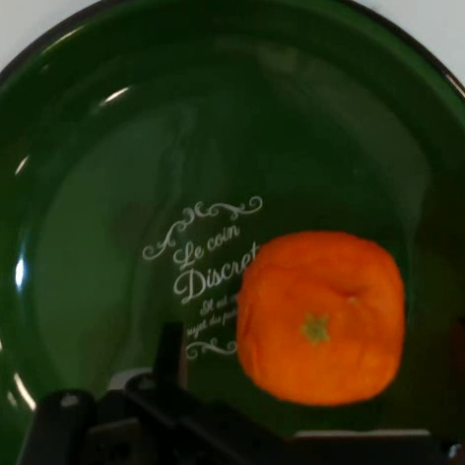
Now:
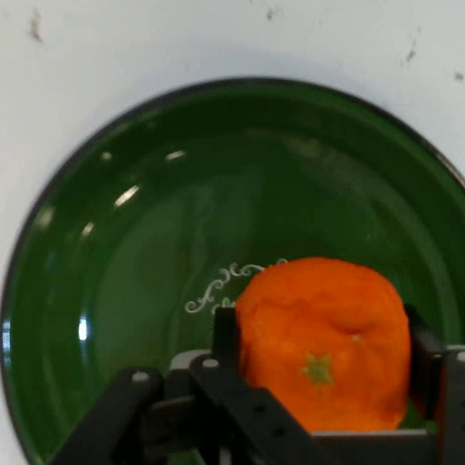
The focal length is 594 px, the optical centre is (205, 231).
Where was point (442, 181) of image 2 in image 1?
[441, 94]
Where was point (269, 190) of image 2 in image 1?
[239, 109]
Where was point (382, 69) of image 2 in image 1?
out of view
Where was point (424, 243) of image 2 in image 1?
[415, 170]
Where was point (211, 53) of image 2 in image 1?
out of view
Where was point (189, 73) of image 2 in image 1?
out of view
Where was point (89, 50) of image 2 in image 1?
out of view
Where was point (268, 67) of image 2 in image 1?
out of view
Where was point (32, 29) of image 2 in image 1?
out of view
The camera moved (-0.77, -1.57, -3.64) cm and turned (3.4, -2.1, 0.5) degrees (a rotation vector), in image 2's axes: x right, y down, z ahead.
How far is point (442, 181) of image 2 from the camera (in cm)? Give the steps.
In image 1: (441, 94)
Lens distortion: small
Corrected for the turn = (441, 94) rotated by (-3.4, 2.1, -0.5) degrees = (463, 127)
Parallax in y = 127 - 181 = -54 px
Pixels from centre = 127 - 231 = -104 px
Depth = (focal length × move down - pixels from centre × move ahead) / parallax = (594 × (-1.57) - (-104) × (-3.64)) / (-54) = (-932.58 - 378.56) / (-54) = -1311.14 / (-54) = 24.3 cm
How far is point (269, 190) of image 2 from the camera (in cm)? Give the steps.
In image 1: (239, 109)
Lens distortion: small
Corrected for the turn = (239, 109) rotated by (-3.4, 2.1, -0.5) degrees = (260, 145)
Parallax in y = 145 - 190 = -45 px
Pixels from centre = 145 - 231 = -86 px
Depth = (focal length × move down - pixels from centre × move ahead) / parallax = (594 × (-1.57) - (-86) × (-3.64)) / (-45) = (-932.58 - 313.04) / (-45) = -1245.62 / (-45) = 27.7 cm
